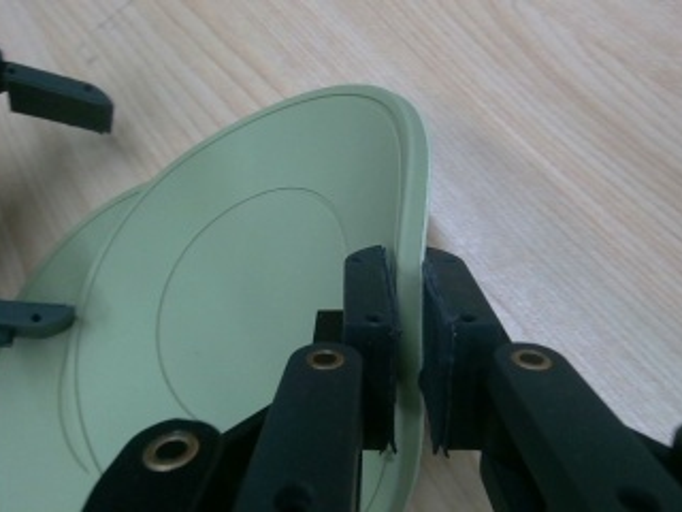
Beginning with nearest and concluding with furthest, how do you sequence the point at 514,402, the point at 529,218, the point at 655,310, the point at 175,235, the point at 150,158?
the point at 514,402 → the point at 655,310 → the point at 529,218 → the point at 175,235 → the point at 150,158

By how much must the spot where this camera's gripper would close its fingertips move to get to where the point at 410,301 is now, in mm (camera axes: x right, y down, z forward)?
(1, 3, -16)

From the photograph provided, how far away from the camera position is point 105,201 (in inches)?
8.63

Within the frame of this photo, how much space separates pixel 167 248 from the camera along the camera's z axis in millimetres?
182

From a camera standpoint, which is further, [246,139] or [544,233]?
[246,139]

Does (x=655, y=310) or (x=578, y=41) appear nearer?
(x=655, y=310)

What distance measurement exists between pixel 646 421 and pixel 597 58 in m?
0.131

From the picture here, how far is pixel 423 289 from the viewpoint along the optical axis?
95mm

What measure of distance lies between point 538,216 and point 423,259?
0.076m

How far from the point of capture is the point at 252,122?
18.4 cm

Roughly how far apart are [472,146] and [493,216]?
31 mm

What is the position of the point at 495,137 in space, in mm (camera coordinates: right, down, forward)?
(59, -45, 174)

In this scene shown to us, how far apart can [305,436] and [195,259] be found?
0.132 m

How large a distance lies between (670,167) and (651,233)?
0.026 meters

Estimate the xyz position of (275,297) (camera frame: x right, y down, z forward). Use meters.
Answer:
(-0.022, 0.014, 0.159)

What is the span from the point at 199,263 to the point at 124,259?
3.6 cm

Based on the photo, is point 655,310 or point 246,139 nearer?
point 655,310

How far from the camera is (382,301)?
8.3cm

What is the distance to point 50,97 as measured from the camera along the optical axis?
0.198m

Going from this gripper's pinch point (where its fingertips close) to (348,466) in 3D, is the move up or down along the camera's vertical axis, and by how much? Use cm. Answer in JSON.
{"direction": "down", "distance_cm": 1.7}

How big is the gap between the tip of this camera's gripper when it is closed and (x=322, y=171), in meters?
0.067

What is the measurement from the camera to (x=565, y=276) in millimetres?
150

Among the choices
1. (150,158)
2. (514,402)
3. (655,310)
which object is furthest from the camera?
(150,158)

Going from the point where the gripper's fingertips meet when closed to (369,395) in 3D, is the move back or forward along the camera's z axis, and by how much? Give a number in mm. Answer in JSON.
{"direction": "back", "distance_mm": 34}

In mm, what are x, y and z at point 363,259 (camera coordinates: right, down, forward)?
(5, 1, 103)

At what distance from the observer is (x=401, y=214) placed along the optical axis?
0.365 feet

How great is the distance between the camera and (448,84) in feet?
0.616
